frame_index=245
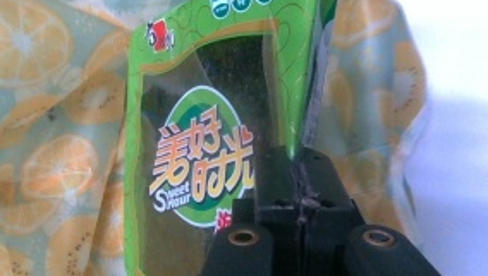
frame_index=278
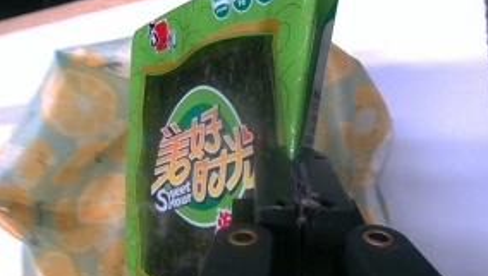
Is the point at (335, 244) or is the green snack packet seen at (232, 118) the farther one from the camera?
The green snack packet seen at (232, 118) is further.
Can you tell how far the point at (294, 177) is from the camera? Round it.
Roughly 9 cm from the viewpoint.
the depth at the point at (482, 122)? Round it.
24 cm.
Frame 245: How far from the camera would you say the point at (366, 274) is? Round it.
6 cm or so.
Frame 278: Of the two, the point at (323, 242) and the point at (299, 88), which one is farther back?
The point at (299, 88) sits farther back.
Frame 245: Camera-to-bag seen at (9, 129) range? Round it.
About 21 cm.
